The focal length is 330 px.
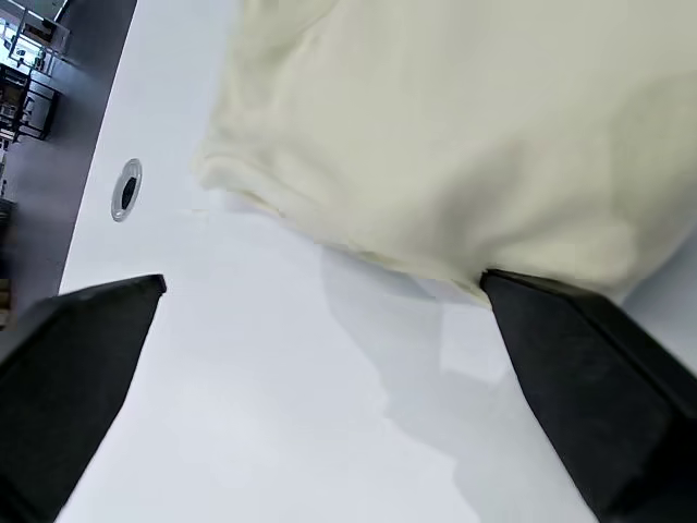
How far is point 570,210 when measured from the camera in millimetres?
75

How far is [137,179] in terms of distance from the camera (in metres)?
0.301

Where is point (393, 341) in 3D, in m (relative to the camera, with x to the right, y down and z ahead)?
(0.019, 0.027, 0.138)

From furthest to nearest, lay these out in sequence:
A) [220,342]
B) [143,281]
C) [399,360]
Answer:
[220,342] > [399,360] > [143,281]

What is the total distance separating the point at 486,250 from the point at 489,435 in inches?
2.61

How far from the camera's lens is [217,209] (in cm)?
22.6

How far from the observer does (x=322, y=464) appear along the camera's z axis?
0.144 metres

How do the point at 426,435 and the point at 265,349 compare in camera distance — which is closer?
the point at 426,435

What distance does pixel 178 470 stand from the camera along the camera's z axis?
0.656 feet

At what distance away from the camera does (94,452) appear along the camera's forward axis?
0.236ft

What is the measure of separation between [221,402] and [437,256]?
0.157 meters

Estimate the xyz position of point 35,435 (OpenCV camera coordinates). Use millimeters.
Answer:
(-54, 27, 56)

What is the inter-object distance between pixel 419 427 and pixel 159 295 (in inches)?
3.99

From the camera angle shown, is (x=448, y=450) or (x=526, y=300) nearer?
(x=526, y=300)

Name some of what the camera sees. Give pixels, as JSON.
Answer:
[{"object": "shirt", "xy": [467, 120]}]

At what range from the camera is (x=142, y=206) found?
0.943 ft

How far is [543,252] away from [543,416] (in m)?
0.038

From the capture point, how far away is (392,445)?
129 millimetres
